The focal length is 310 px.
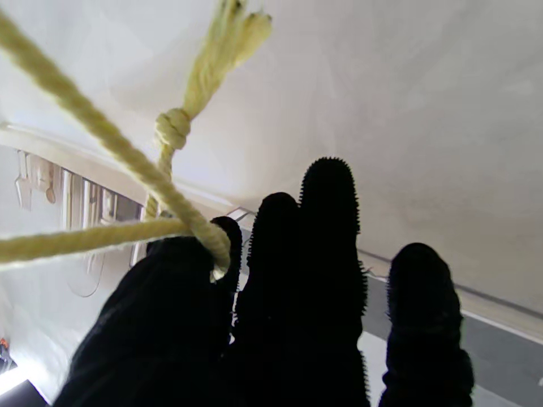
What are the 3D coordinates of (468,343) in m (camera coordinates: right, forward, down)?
(0.117, 0.187, 0.084)

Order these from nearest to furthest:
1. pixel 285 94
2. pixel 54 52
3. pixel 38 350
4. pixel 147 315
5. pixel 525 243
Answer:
pixel 147 315
pixel 525 243
pixel 285 94
pixel 54 52
pixel 38 350

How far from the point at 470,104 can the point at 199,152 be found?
21.4 cm

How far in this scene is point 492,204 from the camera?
0.176m

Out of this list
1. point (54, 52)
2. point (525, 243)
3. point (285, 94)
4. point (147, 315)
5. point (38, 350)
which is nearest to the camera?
point (147, 315)

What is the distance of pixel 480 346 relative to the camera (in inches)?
7.25

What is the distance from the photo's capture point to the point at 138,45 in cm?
32.7

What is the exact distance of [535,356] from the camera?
173mm

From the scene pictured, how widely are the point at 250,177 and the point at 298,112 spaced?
67mm

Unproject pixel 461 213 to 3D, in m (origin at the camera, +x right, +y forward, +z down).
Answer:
(0.109, 0.184, 0.006)

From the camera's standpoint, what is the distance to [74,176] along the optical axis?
1.307 feet

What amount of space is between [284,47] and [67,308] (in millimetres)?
504

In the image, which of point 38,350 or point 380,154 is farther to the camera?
point 38,350

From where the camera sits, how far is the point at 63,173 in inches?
16.15

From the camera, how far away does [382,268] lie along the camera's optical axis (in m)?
0.216

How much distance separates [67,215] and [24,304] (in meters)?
0.269

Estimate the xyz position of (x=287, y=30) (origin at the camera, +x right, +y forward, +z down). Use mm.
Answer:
(11, 235, -127)

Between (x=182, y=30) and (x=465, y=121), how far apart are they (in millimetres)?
260

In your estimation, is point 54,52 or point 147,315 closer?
point 147,315

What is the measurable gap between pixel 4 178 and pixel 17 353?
14.93 inches

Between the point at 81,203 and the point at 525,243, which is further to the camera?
the point at 81,203

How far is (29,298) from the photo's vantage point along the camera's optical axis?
52.2cm

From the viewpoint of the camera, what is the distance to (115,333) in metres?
0.056
